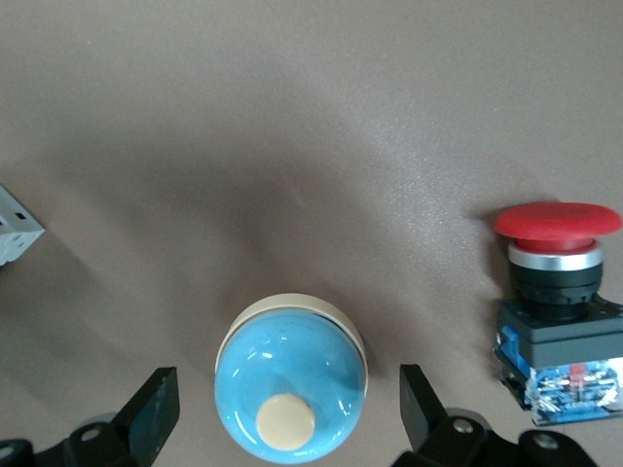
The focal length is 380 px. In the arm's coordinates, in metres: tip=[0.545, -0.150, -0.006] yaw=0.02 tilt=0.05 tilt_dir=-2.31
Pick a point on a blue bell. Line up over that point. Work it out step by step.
Blue bell: pixel (289, 389)
Where the gripper would land: (288, 372)
Offset right in the picture ≈ 0.004 m
Offset up in the picture ≈ 0.013 m (as if seen from straight overhead; perspective puts the point's pixel below the landing spot)
Picture right, in the arm's axes = (cos(yaw), sin(yaw)) = (cos(0.02), sin(0.02)) = (1.000, 0.020)
Picture up, in the arm's axes = (-sin(yaw), cos(yaw)) = (-0.020, 1.000)
Move = offset right * picture right + offset up * picture up = 0.004 * (1.000, 0.020) + 0.013 * (-0.020, 1.000) = (0.004, 0.013) m
Goal = tip + move = (0.545, -0.150) + (0.004, 0.013) = (0.549, -0.137) m
Length of the move = sqrt(0.004^2 + 0.013^2) = 0.014 m
Lined up to begin with (within 0.02 m)? 0.014 < 0.02, so yes
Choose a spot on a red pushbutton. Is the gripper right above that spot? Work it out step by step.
Red pushbutton: pixel (560, 296)
Where the gripper would land: (288, 372)
Offset right in the picture ≈ 0.097 m
Offset up in the picture ≈ 0.042 m
Picture right, in the arm's axes = (cos(yaw), sin(yaw)) = (cos(0.02), sin(0.02)) = (1.000, 0.020)
Picture up, in the arm's axes = (-sin(yaw), cos(yaw)) = (-0.020, 1.000)
Move = offset right * picture right + offset up * picture up = 0.097 * (1.000, 0.020) + 0.042 * (-0.020, 1.000) = (0.096, 0.044) m
Goal = tip + move = (0.545, -0.150) + (0.096, 0.044) = (0.641, -0.106) m
Length of the move = sqrt(0.096^2 + 0.044^2) = 0.106 m
Lined up (within 0.02 m)? 0.106 >= 0.02, so no
